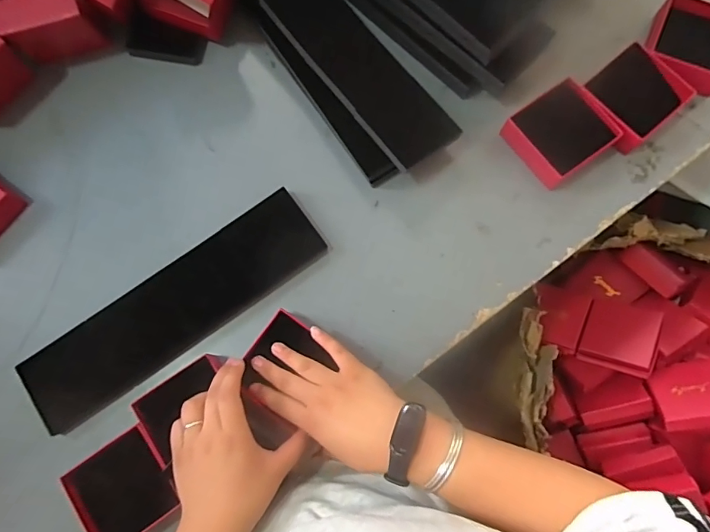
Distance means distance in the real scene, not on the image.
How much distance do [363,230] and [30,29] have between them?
1.397 feet

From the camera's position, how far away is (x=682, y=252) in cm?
78.4

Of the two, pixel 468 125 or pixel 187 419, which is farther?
pixel 468 125

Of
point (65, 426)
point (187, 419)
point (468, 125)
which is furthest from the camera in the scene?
point (468, 125)

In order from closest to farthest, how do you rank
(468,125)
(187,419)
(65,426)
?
1. (187,419)
2. (65,426)
3. (468,125)

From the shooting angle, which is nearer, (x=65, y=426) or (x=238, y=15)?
(x=65, y=426)

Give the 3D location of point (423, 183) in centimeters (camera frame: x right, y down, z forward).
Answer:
(7.7, -9.4, 53.8)

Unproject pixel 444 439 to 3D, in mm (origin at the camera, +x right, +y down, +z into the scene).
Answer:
(72, 141, 379)

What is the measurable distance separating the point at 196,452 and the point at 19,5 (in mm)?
507

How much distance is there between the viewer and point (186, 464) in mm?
394

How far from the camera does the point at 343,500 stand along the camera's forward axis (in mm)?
411

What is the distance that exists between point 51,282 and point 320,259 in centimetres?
35.3

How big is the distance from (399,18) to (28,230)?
498 mm

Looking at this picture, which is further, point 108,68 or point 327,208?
point 108,68

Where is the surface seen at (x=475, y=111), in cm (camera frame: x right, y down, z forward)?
(14.1, -18.1, 56.0)

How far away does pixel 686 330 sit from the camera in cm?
69.3

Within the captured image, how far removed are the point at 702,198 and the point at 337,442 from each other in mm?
729

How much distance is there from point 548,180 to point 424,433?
30.4cm

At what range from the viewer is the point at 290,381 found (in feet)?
1.434

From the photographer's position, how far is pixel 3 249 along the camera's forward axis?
1.721ft

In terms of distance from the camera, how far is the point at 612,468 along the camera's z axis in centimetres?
64.7

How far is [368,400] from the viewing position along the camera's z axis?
0.412 meters

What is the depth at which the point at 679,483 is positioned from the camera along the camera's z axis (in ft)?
1.944
